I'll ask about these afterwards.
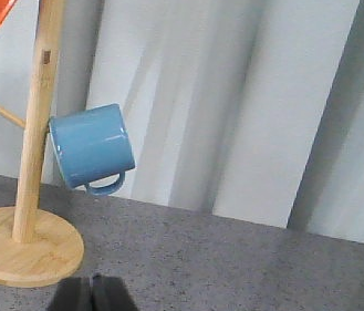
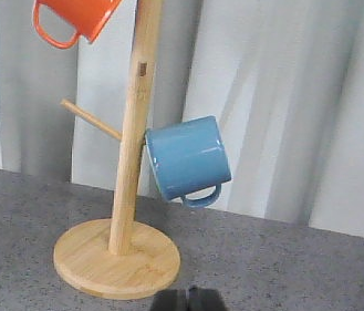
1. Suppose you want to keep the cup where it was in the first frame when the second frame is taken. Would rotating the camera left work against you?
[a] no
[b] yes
b
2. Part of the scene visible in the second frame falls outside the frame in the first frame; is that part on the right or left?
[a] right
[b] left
b
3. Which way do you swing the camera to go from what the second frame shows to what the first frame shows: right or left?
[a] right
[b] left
a
